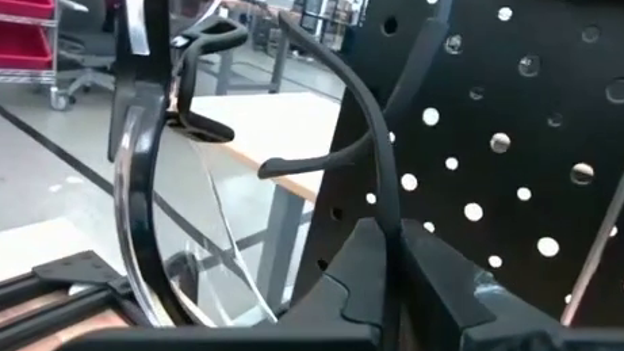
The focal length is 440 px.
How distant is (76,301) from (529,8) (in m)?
0.467

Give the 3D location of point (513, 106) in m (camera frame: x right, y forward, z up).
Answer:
(0.066, 0.137, 0.022)

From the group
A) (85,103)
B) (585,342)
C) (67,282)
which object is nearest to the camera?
(585,342)

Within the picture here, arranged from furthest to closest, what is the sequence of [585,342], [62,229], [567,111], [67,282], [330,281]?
[62,229] → [67,282] → [567,111] → [330,281] → [585,342]

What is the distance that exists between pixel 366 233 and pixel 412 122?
0.246 feet

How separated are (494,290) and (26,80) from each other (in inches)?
142.77

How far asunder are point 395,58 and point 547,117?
56mm

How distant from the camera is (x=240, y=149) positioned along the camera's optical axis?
1.048 metres

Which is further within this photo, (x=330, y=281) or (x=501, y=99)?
(x=501, y=99)

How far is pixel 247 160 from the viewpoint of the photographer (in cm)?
102.4

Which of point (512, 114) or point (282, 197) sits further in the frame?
point (282, 197)

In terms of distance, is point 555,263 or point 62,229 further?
point 62,229

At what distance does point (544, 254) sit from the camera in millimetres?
138

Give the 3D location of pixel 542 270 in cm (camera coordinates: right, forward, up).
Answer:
(7.6, 13.9, -3.1)

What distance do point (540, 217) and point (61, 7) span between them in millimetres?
3695

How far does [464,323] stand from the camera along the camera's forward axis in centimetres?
6.0

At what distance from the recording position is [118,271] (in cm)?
49.4

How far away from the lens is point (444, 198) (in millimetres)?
155

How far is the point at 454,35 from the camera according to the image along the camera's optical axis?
144mm

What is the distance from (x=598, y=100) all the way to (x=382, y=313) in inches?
4.08

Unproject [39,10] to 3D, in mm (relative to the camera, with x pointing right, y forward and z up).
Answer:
(-1779, 2953, 1087)

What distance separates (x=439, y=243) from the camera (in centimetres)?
8.9

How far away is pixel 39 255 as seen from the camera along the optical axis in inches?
20.09
